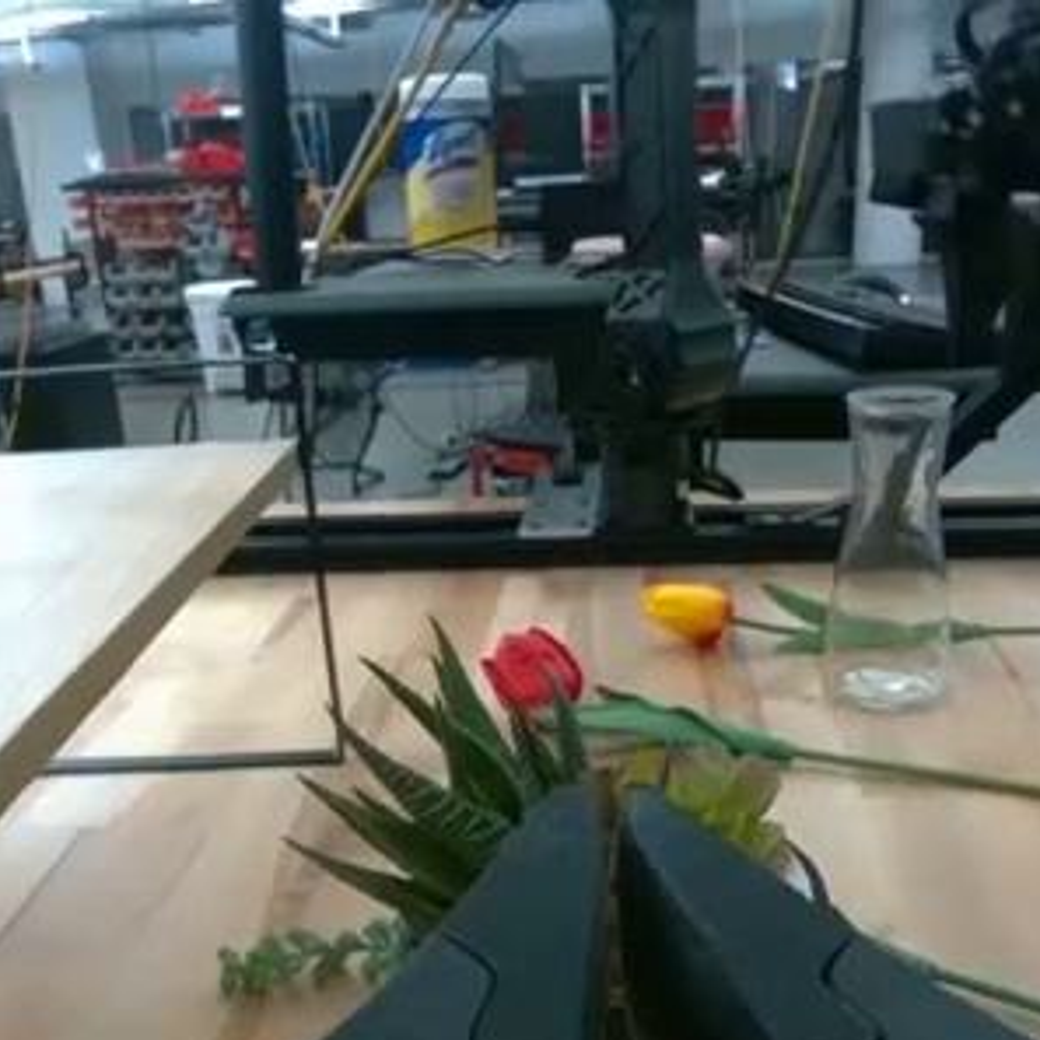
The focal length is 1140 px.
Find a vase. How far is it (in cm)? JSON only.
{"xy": [884, 628], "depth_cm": 54.0}
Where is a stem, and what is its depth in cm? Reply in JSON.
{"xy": [975, 632], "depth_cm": 63.7}
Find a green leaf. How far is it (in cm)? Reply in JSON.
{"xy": [407, 842], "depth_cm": 30.2}
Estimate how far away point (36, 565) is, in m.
0.340
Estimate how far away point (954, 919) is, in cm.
40.3
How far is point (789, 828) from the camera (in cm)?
46.7
